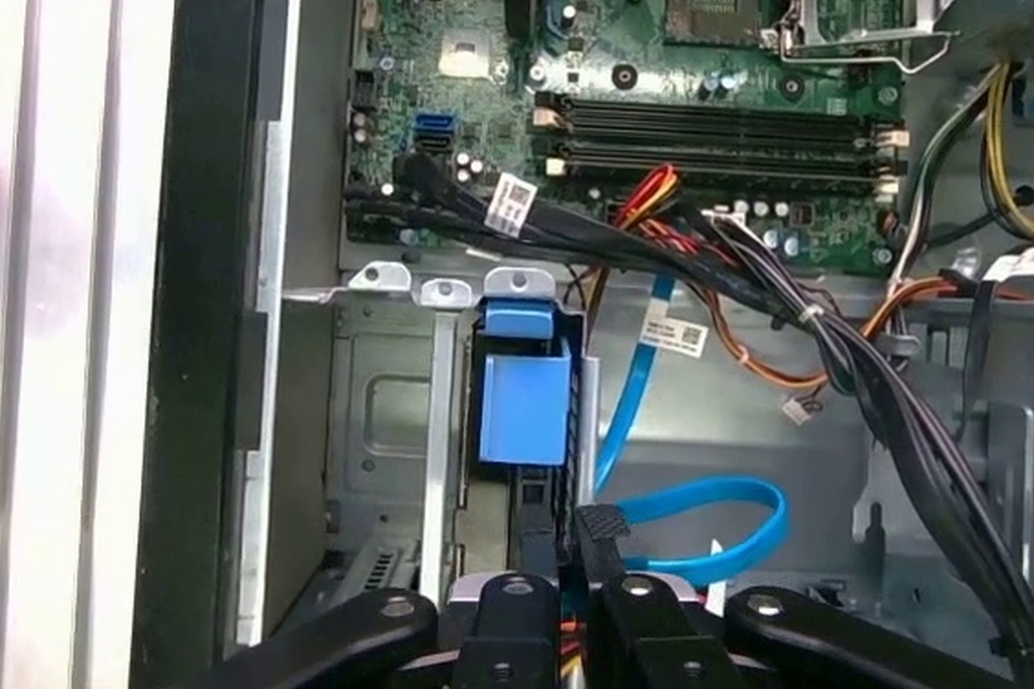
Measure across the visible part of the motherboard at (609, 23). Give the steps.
Physical size ≈ 23.7 cm
Edge pixels: (359, 7), (906, 44)
Size in the image = √((906 − 359)² + (44 − 7)²) = 548 px
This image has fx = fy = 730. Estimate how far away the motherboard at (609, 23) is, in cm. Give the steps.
Depth = focal length × physical size / size in the image = 730 × 23.7 / 548 = 31.6 cm
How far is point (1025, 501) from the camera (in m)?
0.231
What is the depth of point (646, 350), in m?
0.282
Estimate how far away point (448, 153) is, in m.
0.319
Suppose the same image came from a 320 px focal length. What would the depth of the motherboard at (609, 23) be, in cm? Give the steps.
Depth = focal length × physical size / size in the image = 320 × 23.7 / 548 = 13.8 cm
